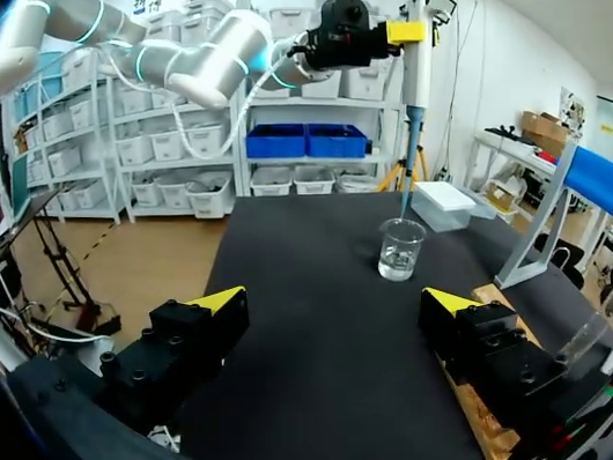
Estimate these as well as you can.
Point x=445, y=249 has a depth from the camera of 42 cm.
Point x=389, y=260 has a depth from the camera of 35 cm.
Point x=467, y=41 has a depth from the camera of 155 cm.
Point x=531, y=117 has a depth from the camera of 176 cm.
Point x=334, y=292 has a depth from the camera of 35 cm.
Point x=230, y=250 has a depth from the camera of 44 cm.
